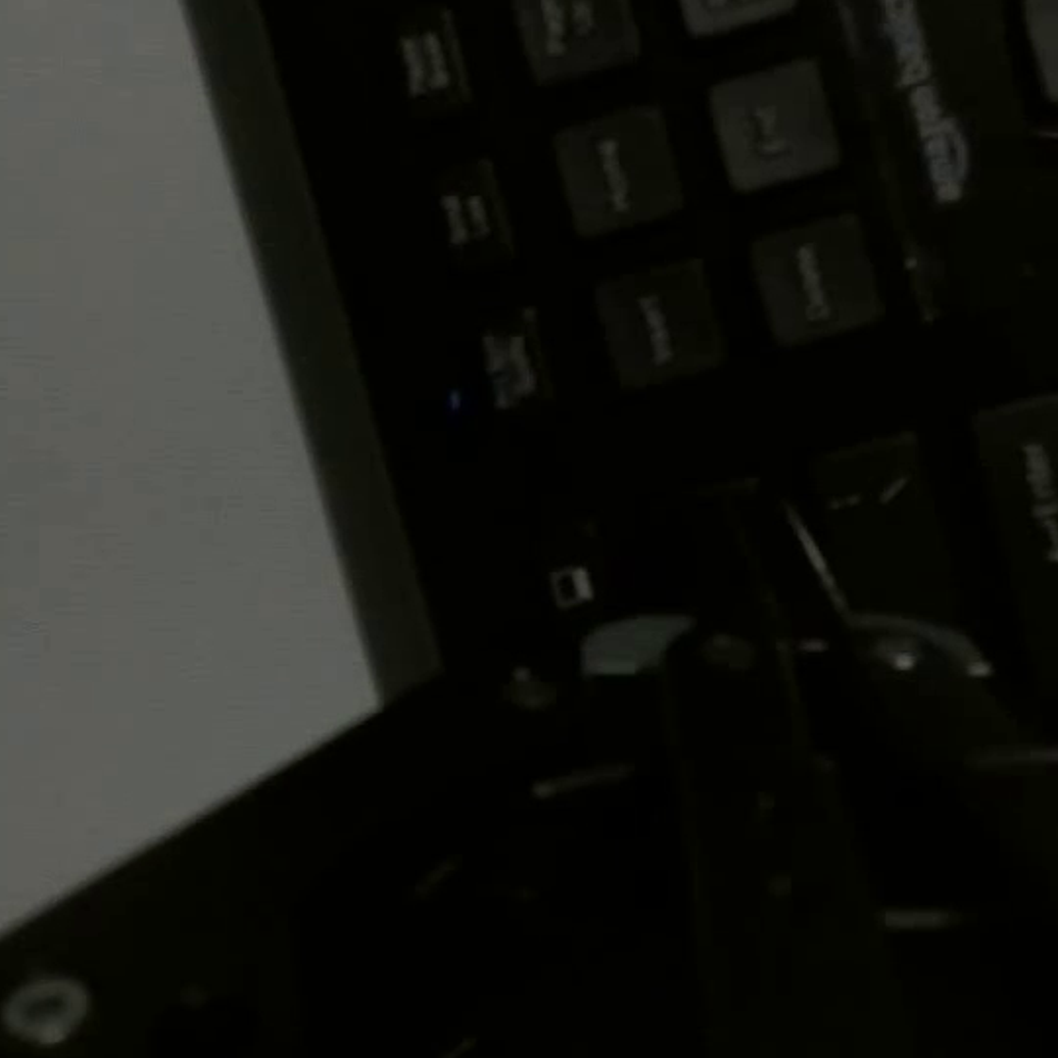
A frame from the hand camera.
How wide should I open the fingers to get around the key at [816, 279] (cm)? Around 1.4cm
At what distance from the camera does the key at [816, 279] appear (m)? Around 0.173m
